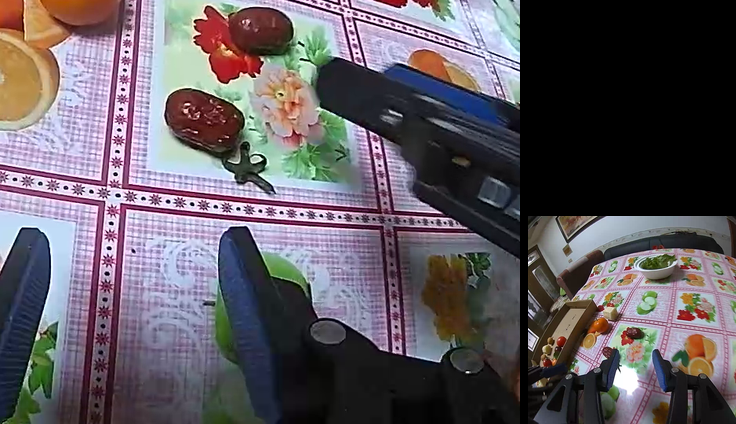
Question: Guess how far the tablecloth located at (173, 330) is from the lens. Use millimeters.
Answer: About 168 millimeters

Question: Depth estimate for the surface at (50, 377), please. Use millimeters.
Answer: About 144 millimeters

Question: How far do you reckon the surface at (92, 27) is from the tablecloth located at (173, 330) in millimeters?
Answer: About 132 millimeters

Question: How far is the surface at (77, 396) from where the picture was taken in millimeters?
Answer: About 147 millimeters

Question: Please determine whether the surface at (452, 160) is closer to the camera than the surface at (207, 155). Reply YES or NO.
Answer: YES

